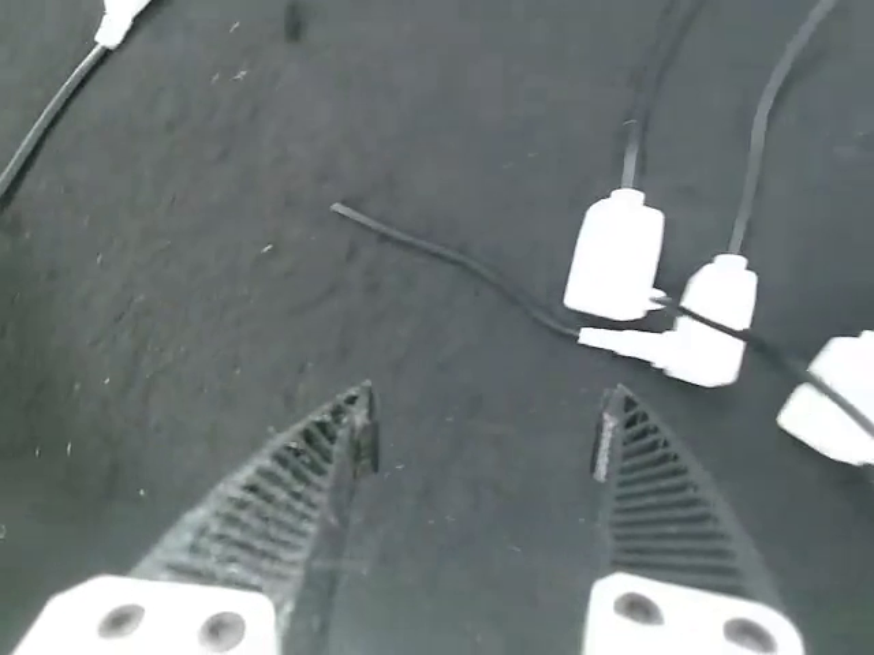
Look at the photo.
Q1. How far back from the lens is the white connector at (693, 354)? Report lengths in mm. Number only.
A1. 267

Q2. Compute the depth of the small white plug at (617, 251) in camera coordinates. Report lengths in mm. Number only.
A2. 265

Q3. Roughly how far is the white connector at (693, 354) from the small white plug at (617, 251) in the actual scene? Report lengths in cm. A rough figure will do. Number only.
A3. 5

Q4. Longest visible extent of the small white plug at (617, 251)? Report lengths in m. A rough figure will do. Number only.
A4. 0.06

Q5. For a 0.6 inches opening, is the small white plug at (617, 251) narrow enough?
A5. No

